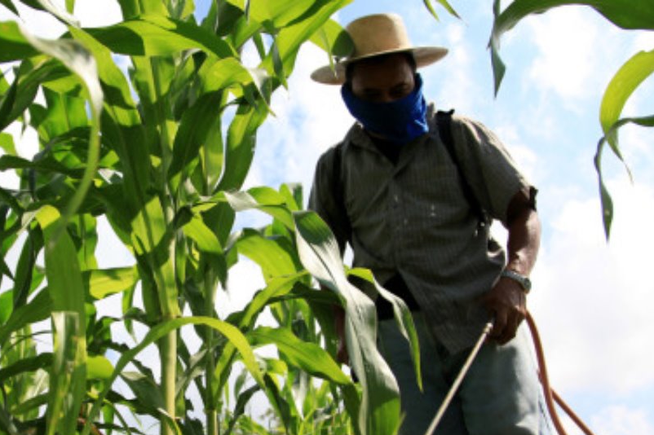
How long is the straw hat, as best you can tell?
[A] 0.23 m [B] 0.34 m [C] 0.11 m [D] 0.16 m
=> B
The straw hat or the broad green leaf at [357, 349]: which one is farther away from the camera?
[A] the straw hat [B] the broad green leaf
=> A
How far away does the brown rubber hose at [562, 403] sit from the point where this was shot?
[A] 1.62 m [B] 2.66 m
=> B
